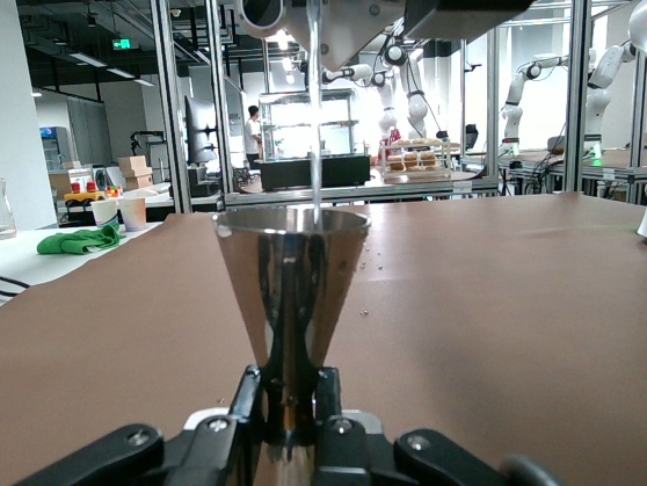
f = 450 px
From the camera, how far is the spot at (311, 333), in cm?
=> 12.2 cm.
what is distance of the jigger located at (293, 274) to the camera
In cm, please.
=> 11.2 cm.
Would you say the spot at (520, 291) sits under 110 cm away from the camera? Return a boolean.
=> True
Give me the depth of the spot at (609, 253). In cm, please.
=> 66.3 cm.
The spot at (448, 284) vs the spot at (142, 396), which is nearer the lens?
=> The spot at (142, 396).
